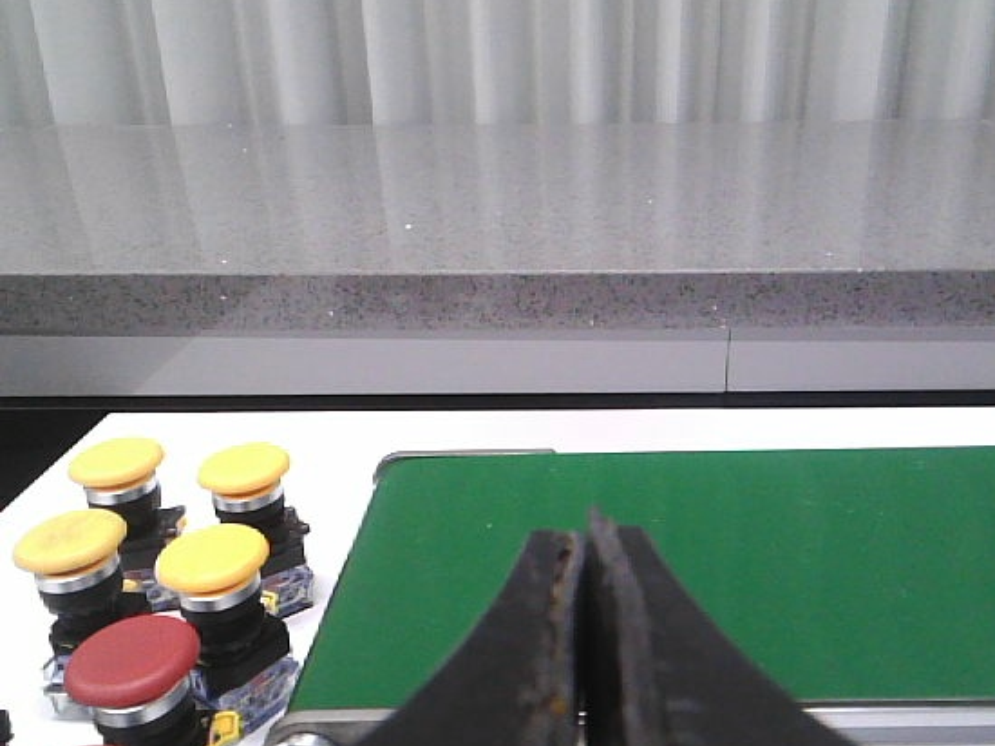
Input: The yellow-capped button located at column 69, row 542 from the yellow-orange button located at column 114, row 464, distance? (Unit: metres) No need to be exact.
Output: 0.06 m
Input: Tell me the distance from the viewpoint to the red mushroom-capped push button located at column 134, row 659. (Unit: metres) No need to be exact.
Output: 0.28 m
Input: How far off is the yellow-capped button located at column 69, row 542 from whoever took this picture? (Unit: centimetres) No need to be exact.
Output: 33 cm
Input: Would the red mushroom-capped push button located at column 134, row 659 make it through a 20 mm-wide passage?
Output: no
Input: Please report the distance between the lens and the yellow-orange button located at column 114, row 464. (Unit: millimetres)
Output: 385 mm
